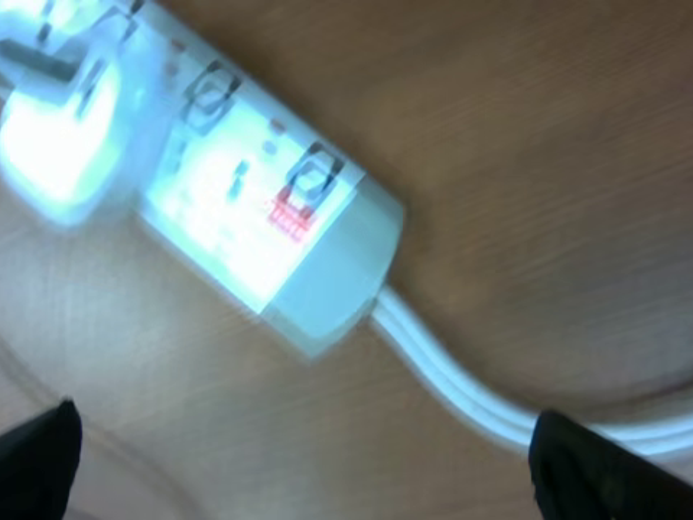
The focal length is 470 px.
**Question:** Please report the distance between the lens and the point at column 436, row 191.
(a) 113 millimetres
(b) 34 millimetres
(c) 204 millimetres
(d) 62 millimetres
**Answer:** (c)

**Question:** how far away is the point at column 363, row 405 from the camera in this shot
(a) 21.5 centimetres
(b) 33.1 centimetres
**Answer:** (a)

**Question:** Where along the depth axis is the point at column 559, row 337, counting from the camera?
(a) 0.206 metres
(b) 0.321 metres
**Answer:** (a)

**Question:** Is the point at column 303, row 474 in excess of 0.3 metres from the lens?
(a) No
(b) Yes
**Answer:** (a)

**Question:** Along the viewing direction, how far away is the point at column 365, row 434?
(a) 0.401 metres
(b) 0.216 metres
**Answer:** (b)

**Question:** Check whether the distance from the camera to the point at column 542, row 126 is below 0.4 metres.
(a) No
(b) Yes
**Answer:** (b)

